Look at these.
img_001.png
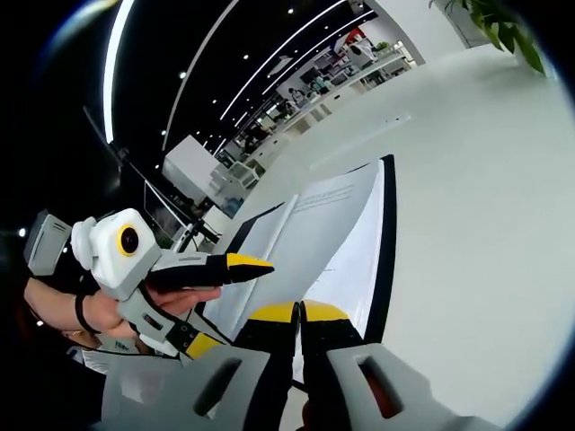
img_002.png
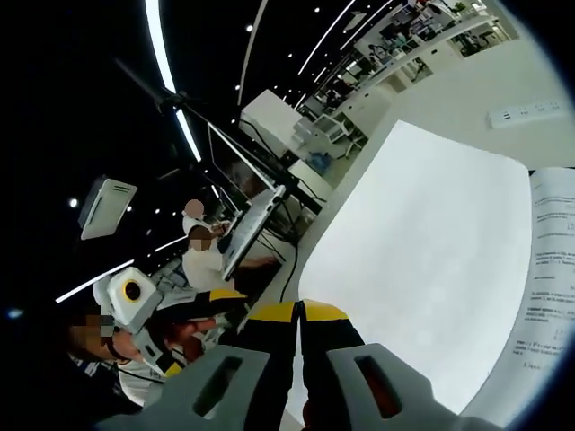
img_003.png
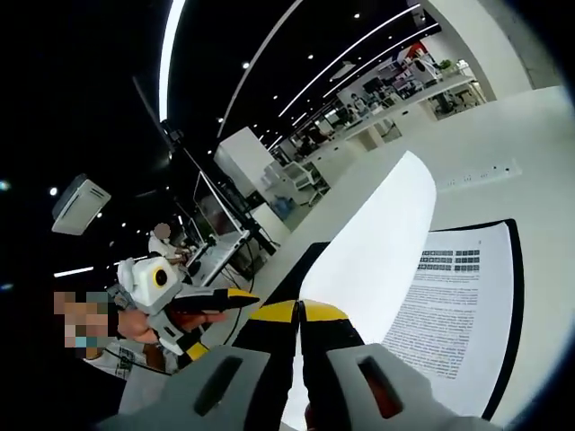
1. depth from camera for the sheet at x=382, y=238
148 millimeters
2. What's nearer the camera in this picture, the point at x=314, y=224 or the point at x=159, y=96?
the point at x=314, y=224
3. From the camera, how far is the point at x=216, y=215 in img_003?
661 millimeters
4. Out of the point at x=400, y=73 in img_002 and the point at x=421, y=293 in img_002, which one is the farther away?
the point at x=400, y=73 in img_002
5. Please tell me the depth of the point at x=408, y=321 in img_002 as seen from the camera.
137 millimeters
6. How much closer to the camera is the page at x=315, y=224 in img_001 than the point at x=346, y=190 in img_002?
215 millimeters
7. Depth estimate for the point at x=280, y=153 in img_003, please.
5245 millimeters
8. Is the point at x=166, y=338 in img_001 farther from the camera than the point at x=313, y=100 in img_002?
no
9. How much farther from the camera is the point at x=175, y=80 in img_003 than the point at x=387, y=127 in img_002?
1250 millimeters
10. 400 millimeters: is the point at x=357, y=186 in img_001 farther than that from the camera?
no
